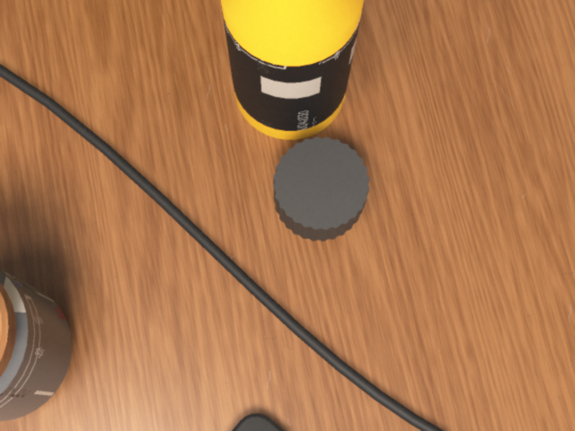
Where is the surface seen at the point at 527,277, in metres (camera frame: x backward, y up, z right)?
(-0.464, -0.034, 0.129)

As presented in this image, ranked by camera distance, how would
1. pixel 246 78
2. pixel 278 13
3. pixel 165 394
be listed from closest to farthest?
pixel 278 13 < pixel 246 78 < pixel 165 394

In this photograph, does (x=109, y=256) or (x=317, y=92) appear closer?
(x=317, y=92)

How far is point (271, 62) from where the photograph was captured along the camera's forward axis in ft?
1.246

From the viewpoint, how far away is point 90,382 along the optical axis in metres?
0.450

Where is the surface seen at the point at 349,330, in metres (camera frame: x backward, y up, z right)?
(-0.456, -0.061, 0.033)

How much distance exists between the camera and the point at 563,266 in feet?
1.526

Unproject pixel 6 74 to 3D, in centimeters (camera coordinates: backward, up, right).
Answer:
(-48.2, 7.9, -15.7)

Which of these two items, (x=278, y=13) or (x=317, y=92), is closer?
(x=278, y=13)

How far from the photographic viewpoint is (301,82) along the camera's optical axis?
0.399 meters

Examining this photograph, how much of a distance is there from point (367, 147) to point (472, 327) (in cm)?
11.3

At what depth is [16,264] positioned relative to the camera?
46.4 centimetres

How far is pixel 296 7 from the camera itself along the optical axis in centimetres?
34.8

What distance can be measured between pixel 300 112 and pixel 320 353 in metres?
0.125

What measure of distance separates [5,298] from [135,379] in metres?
0.110

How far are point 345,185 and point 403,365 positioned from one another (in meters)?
0.099

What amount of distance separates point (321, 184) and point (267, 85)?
0.064m

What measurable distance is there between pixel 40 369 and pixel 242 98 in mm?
169

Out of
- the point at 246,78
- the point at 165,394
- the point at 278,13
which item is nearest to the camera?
the point at 278,13

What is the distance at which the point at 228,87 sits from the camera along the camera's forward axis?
1.599 feet

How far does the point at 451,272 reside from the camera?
18.27 inches

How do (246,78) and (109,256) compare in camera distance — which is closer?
(246,78)

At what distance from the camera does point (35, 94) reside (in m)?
0.480
